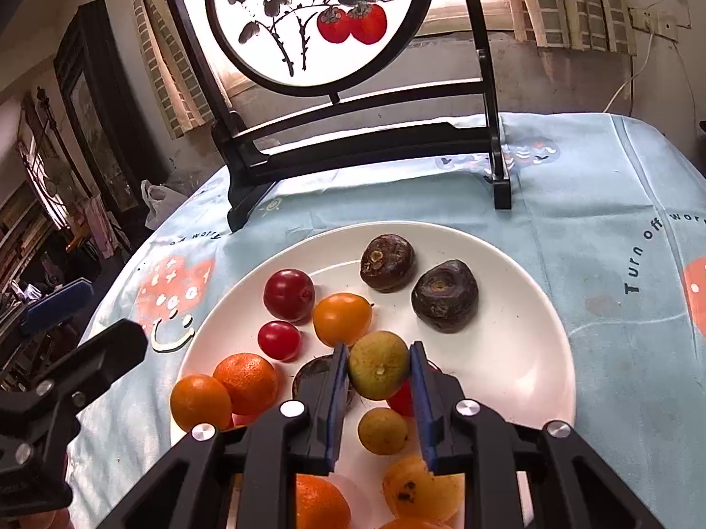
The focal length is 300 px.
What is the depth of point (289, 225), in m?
0.327
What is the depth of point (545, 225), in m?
0.232
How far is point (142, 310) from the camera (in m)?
0.301
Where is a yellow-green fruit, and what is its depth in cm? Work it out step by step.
Location: (379, 364)
Edges: (379, 330), (379, 400)
Size in pixels = 400 − 330 = 70 px
Actual size ≈ 2.7 cm
Distance from the camera = focal length × actual size ÷ size in pixels = 300 × 2.7 ÷ 70 = 11.6 cm
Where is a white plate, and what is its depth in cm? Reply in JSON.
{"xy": [523, 347], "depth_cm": 16.0}
